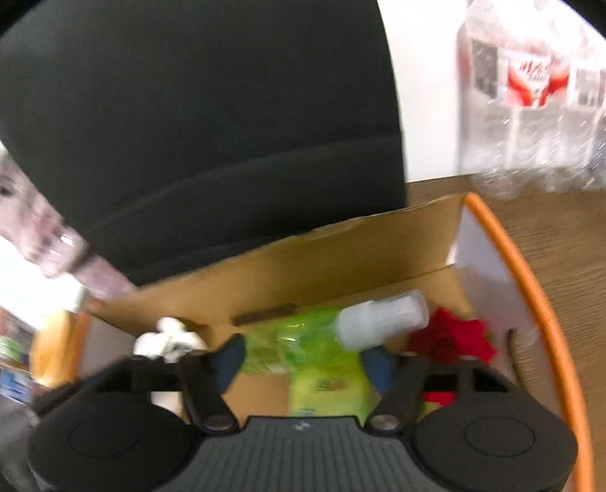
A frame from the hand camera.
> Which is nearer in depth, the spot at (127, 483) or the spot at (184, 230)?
The spot at (127, 483)
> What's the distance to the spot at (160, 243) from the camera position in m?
0.191 meters
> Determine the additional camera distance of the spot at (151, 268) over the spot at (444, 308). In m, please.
0.039 meters
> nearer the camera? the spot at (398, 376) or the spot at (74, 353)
The spot at (398, 376)
